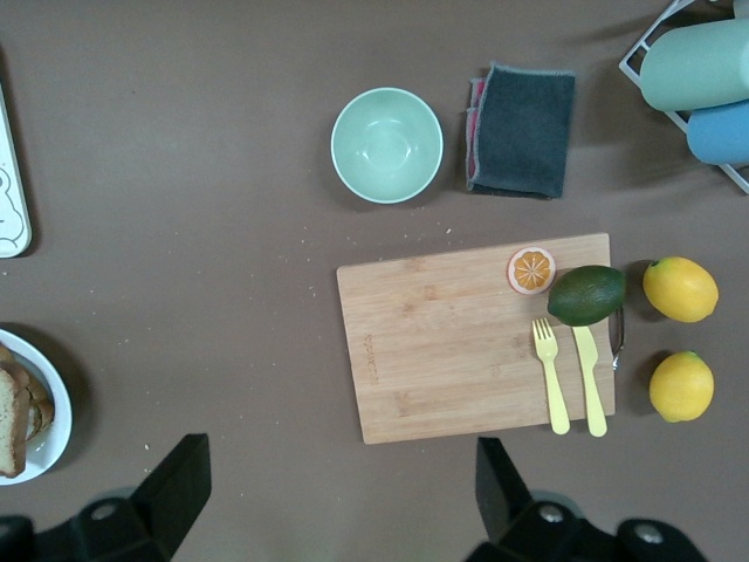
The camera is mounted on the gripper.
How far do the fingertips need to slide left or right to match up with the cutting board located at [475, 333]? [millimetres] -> right: 136
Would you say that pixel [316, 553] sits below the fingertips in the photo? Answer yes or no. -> yes
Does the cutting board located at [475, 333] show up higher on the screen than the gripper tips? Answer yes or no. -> yes
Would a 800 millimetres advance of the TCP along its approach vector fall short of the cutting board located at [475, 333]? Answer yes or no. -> no
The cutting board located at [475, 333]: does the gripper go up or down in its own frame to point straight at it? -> down
